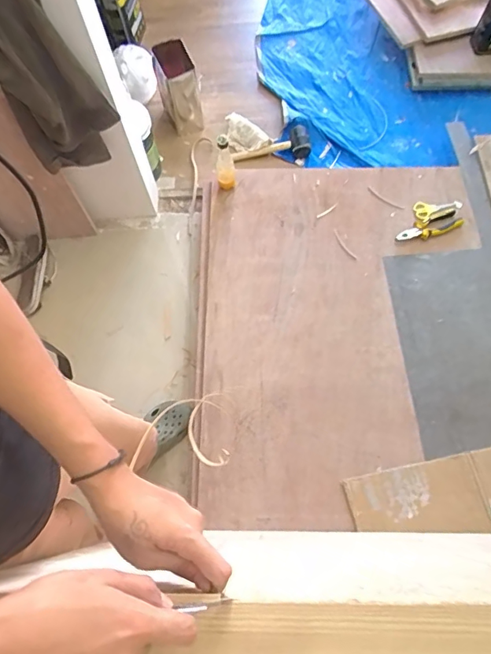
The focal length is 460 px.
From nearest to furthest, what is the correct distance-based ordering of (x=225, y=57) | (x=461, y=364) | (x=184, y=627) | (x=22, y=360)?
1. (x=184, y=627)
2. (x=22, y=360)
3. (x=461, y=364)
4. (x=225, y=57)

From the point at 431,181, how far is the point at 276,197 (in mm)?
464

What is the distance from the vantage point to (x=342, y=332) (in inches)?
47.70

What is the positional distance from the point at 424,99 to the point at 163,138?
90.3cm

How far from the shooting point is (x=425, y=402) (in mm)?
1149

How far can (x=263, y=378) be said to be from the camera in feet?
3.889

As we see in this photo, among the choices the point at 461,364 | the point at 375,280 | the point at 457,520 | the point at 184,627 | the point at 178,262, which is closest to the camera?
the point at 184,627

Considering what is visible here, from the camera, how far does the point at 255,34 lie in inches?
67.23

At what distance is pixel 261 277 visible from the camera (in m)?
1.281

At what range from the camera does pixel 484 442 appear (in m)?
1.089

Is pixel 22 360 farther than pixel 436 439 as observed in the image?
No

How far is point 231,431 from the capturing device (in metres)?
1.143

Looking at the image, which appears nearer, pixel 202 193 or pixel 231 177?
pixel 231 177

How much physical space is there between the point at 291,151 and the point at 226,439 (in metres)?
0.959

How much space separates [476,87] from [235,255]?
3.486ft

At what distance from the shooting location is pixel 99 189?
1312 millimetres

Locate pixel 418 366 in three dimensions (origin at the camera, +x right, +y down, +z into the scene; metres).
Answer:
(0.441, 0.101, 1.173)

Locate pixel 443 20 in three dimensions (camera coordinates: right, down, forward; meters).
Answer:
(0.663, -1.027, 1.533)

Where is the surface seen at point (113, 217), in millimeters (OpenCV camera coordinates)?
(-422, -349, 1449)

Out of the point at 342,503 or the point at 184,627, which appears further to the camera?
the point at 342,503

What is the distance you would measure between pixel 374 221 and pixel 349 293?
0.246m

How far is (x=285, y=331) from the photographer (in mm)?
1215

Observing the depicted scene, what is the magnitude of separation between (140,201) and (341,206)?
0.612 m
